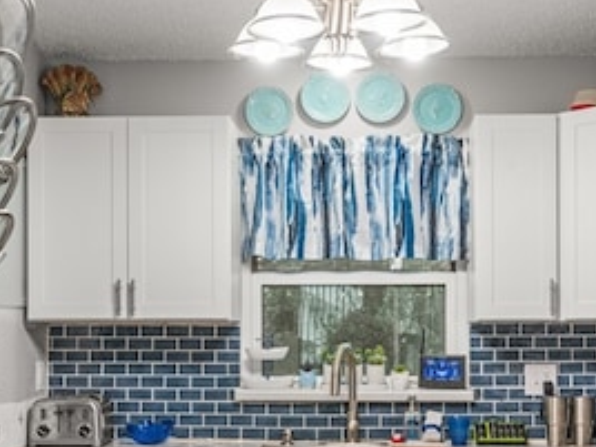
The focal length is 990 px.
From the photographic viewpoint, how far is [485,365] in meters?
4.37

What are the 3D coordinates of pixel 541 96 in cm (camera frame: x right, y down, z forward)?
(110, -57, 447)

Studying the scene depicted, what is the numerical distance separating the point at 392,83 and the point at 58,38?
1.46 m

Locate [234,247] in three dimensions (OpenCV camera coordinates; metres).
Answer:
(-0.27, 0.11, 4.30)

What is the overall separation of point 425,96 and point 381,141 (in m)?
0.29

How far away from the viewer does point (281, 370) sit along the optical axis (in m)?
4.50

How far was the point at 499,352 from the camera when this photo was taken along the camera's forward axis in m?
4.36

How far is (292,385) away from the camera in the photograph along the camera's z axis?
4.44 meters

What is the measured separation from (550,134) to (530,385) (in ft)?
3.65

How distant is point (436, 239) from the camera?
4353 millimetres

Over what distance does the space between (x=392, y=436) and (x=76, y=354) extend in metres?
1.47

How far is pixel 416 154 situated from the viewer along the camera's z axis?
4412 millimetres

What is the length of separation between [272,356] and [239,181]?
0.80 meters

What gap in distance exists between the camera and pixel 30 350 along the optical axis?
14.1ft

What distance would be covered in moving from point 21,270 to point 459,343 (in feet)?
6.37

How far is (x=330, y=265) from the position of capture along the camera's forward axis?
452 centimetres

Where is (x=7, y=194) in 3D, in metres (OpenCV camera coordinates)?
(-0.55, -0.05, 1.88)

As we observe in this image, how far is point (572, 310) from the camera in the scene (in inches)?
157
